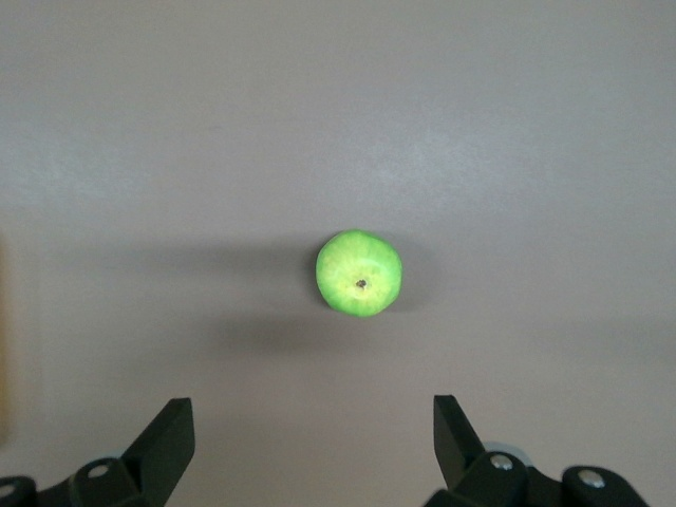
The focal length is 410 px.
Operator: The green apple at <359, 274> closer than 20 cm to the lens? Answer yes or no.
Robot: No.
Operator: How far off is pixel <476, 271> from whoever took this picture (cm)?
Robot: 40 cm, roughly.
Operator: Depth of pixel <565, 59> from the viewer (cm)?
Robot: Around 37 cm.
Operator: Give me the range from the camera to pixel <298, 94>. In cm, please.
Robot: It's 39 cm away.
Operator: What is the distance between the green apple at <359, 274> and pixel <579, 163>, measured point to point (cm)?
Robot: Around 24 cm, point to point.
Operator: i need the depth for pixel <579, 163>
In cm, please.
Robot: Close to 38 cm.
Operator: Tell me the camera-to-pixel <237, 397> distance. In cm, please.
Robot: Looks like 43 cm.
